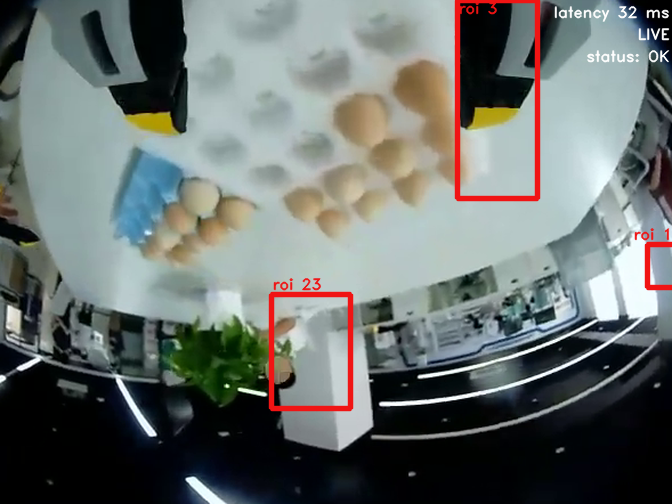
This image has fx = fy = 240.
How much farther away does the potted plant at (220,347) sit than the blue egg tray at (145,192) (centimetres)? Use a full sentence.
The potted plant at (220,347) is farther from the camera than the blue egg tray at (145,192) by 37.3 centimeters.
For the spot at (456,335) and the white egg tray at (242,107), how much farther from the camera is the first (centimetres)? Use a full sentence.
Measured from the camera, the spot at (456,335) sits behind the white egg tray at (242,107) by 463.1 centimeters.
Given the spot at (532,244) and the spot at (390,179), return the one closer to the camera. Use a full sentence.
Between the spot at (390,179) and the spot at (532,244), the nearer to the camera turns out to be the spot at (390,179).
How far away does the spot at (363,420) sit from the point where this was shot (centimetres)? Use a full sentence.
Along the camera's viewing axis, the spot at (363,420) is 320.3 centimeters out.
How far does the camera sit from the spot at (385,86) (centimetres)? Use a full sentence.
The z-distance from the camera to the spot at (385,86) is 13.6 centimeters.
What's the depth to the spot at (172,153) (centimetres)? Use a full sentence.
Judging by eye, the spot at (172,153) is 15.9 centimeters from the camera.
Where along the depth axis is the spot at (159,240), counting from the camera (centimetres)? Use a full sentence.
Seen from the camera, the spot at (159,240) lies at a depth of 25.2 centimeters.
